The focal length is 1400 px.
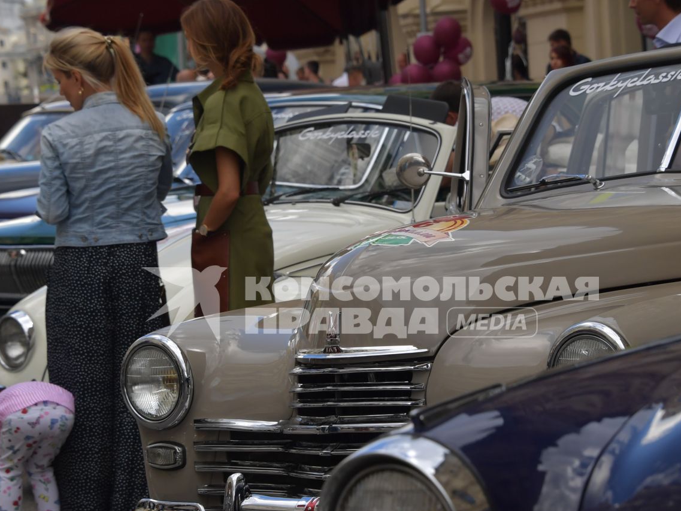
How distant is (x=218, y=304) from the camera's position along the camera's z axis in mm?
5359

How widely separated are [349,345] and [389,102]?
10.1 ft

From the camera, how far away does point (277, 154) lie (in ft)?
23.0

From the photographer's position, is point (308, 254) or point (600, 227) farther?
point (308, 254)

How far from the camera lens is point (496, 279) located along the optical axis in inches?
138

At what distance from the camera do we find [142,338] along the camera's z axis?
3961 millimetres

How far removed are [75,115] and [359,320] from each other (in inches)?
81.0

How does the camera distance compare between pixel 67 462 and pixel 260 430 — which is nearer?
pixel 260 430

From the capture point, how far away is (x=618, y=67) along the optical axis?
4586mm

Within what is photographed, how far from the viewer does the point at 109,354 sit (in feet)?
17.5

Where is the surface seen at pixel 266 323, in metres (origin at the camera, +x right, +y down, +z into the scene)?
(-0.21, 0.20, 4.07)

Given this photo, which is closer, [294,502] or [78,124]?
[294,502]

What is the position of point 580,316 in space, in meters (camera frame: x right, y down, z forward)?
(0.56, 0.14, 3.25)

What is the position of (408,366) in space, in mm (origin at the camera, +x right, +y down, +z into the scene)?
(167, 274, 3423)

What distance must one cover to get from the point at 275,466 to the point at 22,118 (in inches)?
381

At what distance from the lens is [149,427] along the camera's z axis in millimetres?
3913

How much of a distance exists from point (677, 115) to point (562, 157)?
46 centimetres

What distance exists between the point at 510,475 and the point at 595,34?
1502 centimetres

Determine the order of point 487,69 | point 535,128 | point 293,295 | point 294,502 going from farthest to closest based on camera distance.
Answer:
point 487,69, point 293,295, point 535,128, point 294,502

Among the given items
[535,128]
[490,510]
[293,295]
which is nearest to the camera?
[490,510]

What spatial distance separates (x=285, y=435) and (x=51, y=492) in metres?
2.01

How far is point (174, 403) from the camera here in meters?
3.87

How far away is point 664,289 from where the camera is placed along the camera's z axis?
344 centimetres
